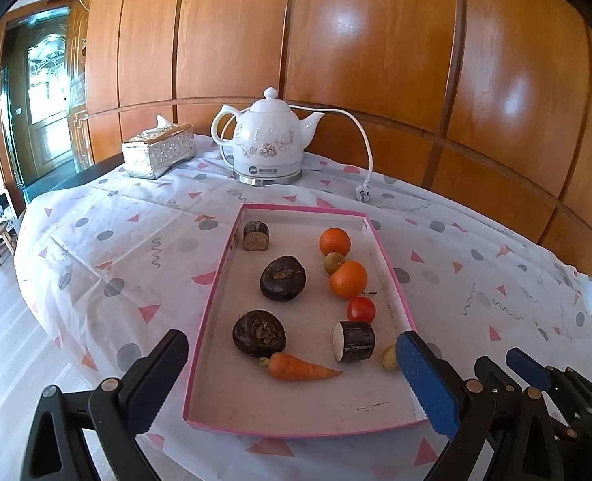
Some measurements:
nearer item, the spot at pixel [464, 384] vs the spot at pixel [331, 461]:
The spot at pixel [464, 384].
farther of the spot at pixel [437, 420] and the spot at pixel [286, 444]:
The spot at pixel [286, 444].
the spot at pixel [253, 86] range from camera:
55 centimetres.
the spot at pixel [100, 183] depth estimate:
49 centimetres.
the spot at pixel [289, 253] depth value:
32 centimetres.
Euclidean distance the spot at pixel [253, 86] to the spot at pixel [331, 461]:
72 centimetres.
